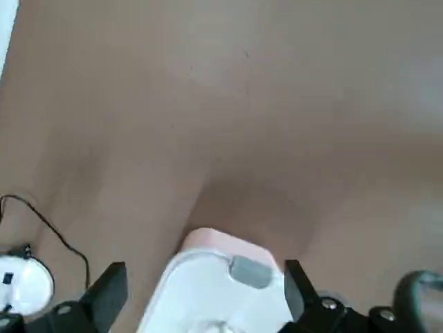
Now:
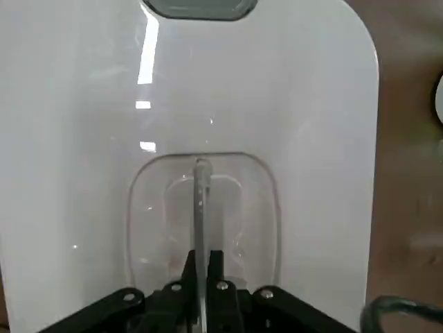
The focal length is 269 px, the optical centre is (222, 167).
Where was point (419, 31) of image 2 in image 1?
out of view
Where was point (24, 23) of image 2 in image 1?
out of view
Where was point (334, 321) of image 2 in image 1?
on the gripper
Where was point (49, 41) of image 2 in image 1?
out of view
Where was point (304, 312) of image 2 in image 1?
on the gripper
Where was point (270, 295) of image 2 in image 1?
on the gripper
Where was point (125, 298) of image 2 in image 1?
on the gripper
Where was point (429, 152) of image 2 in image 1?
out of view
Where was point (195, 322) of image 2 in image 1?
on the gripper
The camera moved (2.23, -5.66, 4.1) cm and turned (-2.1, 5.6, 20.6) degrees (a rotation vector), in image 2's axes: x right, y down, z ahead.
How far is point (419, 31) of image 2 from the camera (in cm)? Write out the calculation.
Match in image 1: out of view, so can't triangulate
Depth ≈ 50.0 cm
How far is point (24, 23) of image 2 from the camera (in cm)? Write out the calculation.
Match in image 1: out of view, so can't triangulate
Depth ≈ 12.6 cm
